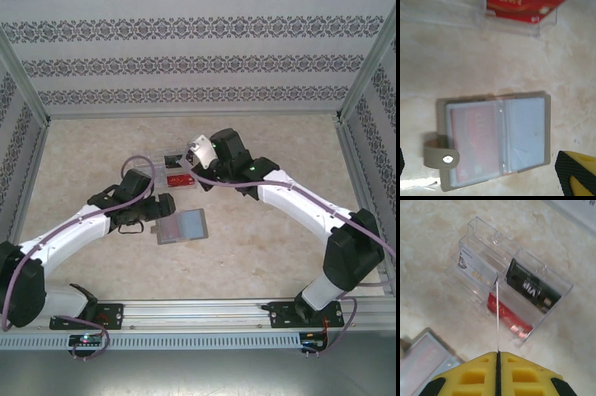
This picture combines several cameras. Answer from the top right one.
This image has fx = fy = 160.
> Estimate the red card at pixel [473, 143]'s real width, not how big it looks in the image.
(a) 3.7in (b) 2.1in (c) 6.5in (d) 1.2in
(b) 2.1in
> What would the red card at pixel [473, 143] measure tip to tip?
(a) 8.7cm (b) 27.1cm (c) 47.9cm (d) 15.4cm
(a) 8.7cm
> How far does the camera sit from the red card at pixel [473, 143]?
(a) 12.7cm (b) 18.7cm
(b) 18.7cm
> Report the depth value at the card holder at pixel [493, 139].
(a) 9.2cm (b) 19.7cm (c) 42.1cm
(b) 19.7cm
